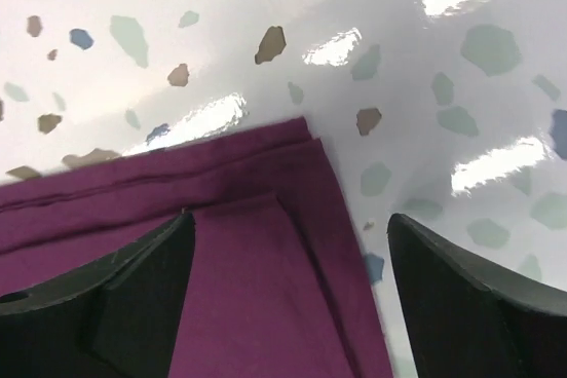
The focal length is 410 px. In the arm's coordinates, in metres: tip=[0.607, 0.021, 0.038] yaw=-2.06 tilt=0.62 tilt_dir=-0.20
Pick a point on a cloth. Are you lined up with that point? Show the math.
Cloth: pixel (280, 335)
Going straight down, the gripper lands at: (299, 207)
Offset right in the picture ≈ -0.009 m
Offset up in the picture ≈ -0.067 m
Picture right, in the arm's axes = (cos(yaw), sin(yaw)) = (cos(-2.06), sin(-2.06)) = (-0.470, -0.883)
Picture up, in the arm's axes = (-sin(yaw), cos(yaw)) = (0.883, -0.470)
Move = offset right * picture right + offset up * picture up = -0.009 * (-0.470, -0.883) + (-0.067) * (0.883, -0.470) = (-0.055, 0.039) m
Target = tip + move = (0.607, 0.021) + (-0.055, 0.039) = (0.552, 0.060) m
Length of the move = sqrt((-0.055)^2 + 0.039^2) = 0.067 m
Lined up (within 0.02 m)? 0.067 >= 0.02, so no
